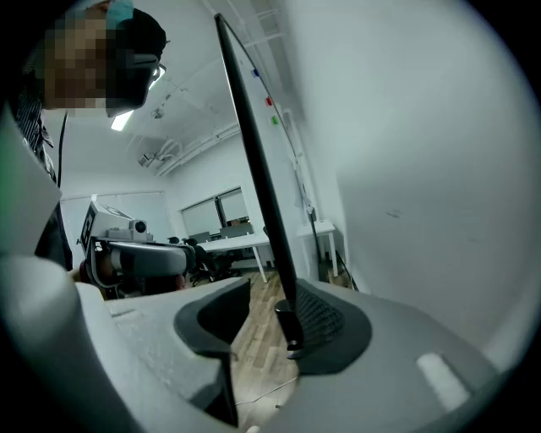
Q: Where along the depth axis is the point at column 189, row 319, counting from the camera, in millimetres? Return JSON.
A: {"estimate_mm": 41}
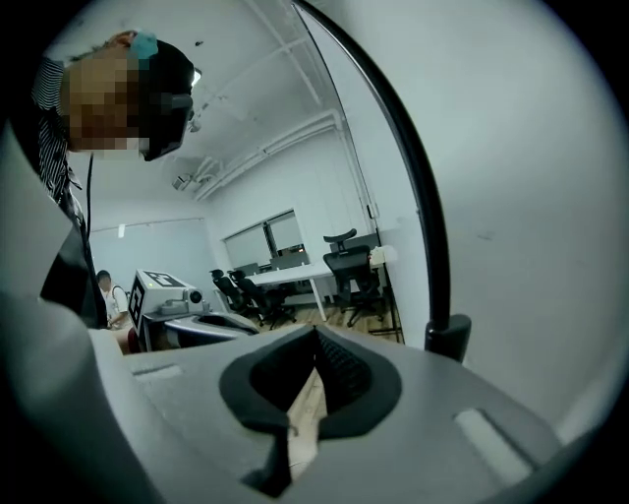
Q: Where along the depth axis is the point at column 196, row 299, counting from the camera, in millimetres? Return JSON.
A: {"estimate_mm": 176}
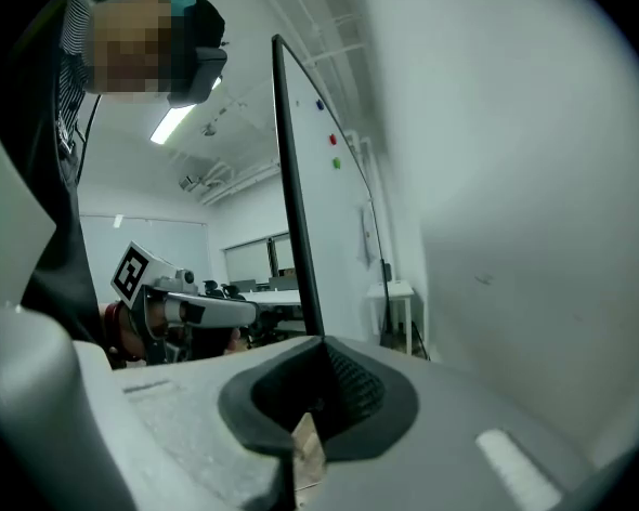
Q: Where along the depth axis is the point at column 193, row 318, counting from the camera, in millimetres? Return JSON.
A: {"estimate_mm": 140}
